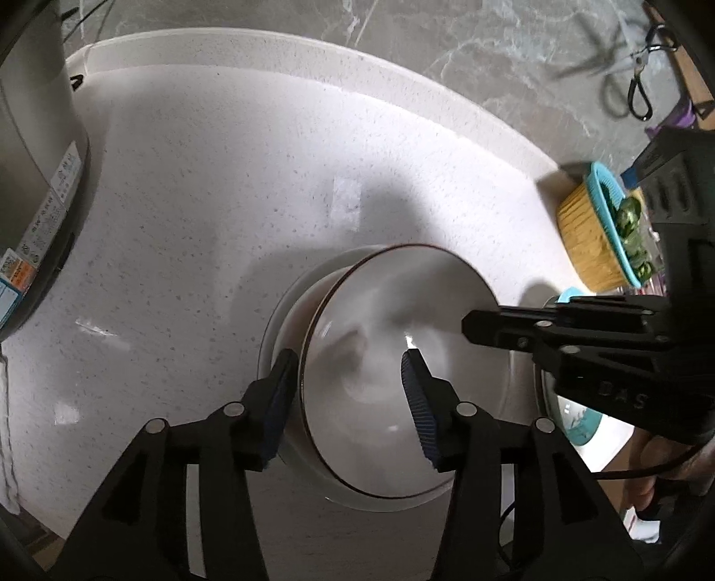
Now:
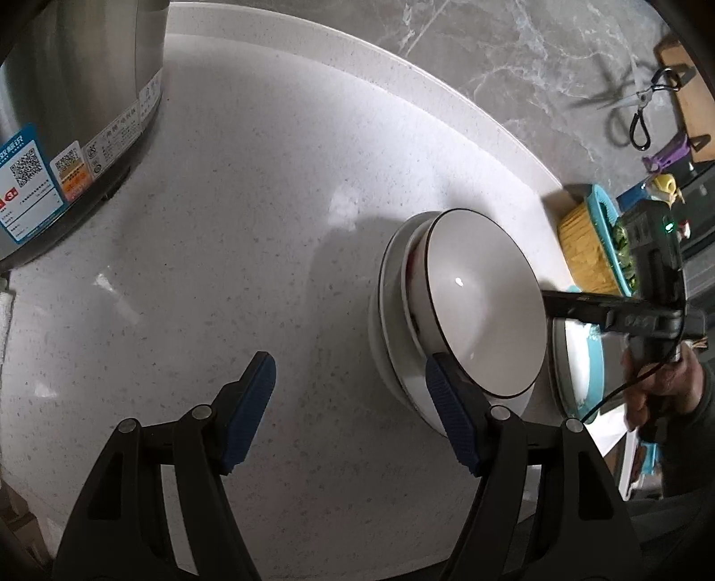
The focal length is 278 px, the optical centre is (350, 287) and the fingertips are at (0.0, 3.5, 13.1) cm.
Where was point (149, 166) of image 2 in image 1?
[89, 231]
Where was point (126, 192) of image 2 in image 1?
[74, 260]
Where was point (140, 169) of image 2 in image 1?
[83, 233]
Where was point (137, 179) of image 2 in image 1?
[82, 245]
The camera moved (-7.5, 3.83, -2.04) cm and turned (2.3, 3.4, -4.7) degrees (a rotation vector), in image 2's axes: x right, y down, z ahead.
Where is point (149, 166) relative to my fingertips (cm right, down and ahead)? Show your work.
Match in image 1: (89, 231)
Lens distortion: too large to triangulate
Estimated depth ≈ 17.1 cm
Right of the camera ≈ -17.0 cm
Down from the camera ≈ -10.2 cm
From the fingertips = (right, down, depth) - fingertips = (-17.0, -10.2, 17.1) - (0.0, 3.5, 13.1) = (-17.0, -13.7, 4.0) cm
Between the fingers? no
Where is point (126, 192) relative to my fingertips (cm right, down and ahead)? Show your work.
Match in image 1: (74, 260)
Lens distortion: too large to triangulate
Estimated depth ≈ 15.6 cm
Right of the camera ≈ -17.8 cm
Down from the camera ≈ -7.6 cm
From the fingertips = (right, down, depth) - fingertips = (-17.8, -7.6, 15.6) - (0.0, 3.5, 13.1) = (-17.8, -11.1, 2.5) cm
Between the fingers? no
